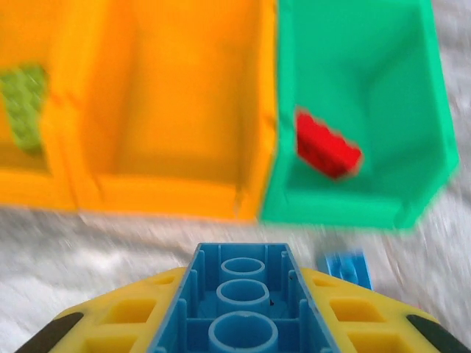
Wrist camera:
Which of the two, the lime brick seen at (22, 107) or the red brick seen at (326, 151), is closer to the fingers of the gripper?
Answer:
red brick
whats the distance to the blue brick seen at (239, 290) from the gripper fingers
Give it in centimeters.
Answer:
0.9
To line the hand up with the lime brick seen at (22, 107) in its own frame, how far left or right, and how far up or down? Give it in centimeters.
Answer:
left by 16.3 / up by 2.8
